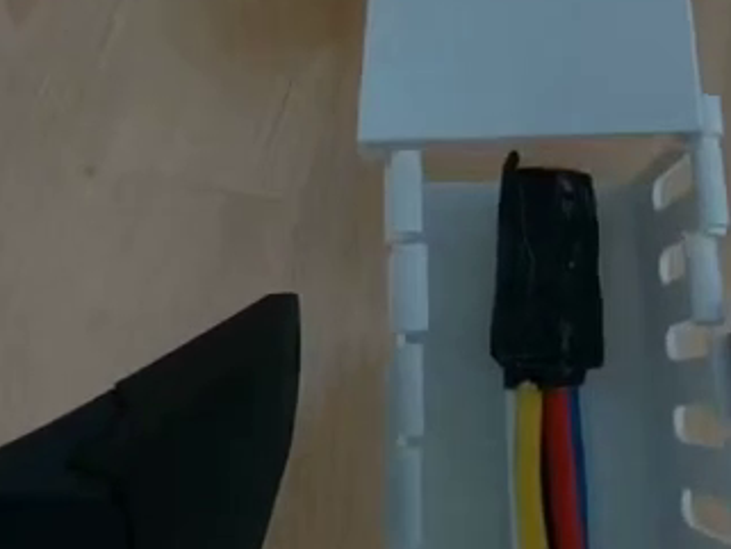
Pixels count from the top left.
does the gripper's pointing line pass within 2 cm of the small dark plug near column 547, row 276
Reply YES or NO. Answer: YES
